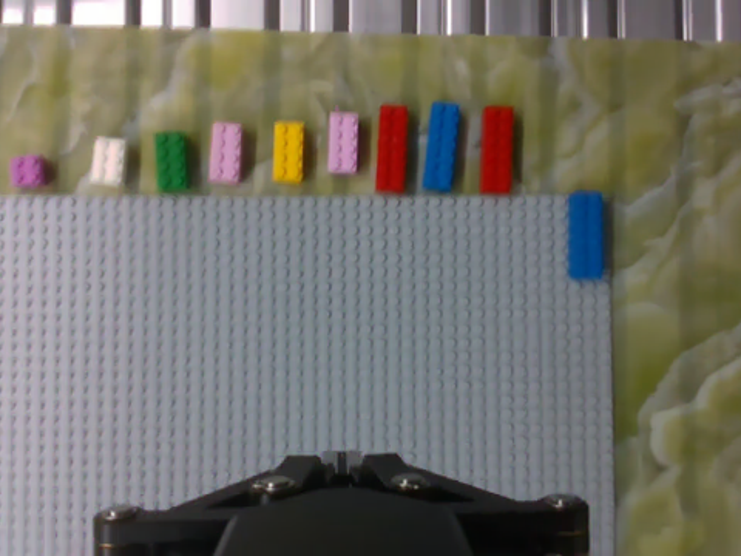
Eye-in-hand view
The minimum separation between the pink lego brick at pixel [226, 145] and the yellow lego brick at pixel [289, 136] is 1.7 cm.
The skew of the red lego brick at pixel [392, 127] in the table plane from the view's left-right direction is 88 deg.
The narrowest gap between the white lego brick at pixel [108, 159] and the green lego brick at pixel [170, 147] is 1.9 cm.
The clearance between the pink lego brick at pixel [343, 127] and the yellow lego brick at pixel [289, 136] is 1.3 cm.
